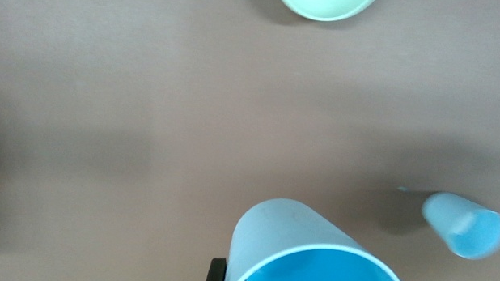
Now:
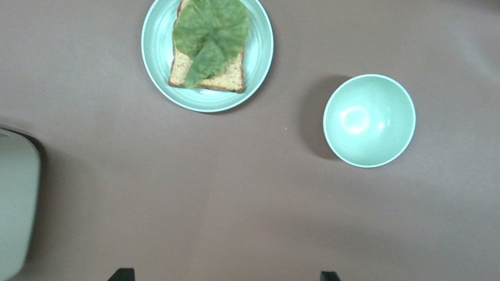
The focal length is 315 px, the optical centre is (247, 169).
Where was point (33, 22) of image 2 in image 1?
out of view
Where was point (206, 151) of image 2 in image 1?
[135, 41]
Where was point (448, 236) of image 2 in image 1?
[444, 100]
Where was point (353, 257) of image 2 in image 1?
[335, 142]
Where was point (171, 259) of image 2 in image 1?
[128, 180]
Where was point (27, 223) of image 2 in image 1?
out of view
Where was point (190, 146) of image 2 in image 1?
[113, 39]
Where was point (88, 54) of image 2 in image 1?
out of view
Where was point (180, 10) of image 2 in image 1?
out of view
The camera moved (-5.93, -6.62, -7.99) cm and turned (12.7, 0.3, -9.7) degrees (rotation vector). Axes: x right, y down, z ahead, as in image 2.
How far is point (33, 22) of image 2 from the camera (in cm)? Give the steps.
Same point in image 1: out of view, so can't triangulate
Depth by eye: about 48.8 cm
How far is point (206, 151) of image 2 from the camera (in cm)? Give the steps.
Same point in image 1: (135, 41)
Lens distortion: small
With the camera's turn undone = (135, 41) rotated by (-12.7, -0.3, 9.7) degrees = (157, 101)
Parallax in y = 101 - 151 = -50 px
Pixels from centre = 101 - 169 = -68 px
Depth = (focal length * move down - pixels from centre * move ahead) / parallax = (315 * (-6.62) - (-68) * (-7.99)) / (-50) = (-2085.3 - 543.32) / (-50) = -2628.62 / (-50) = 52.6 cm
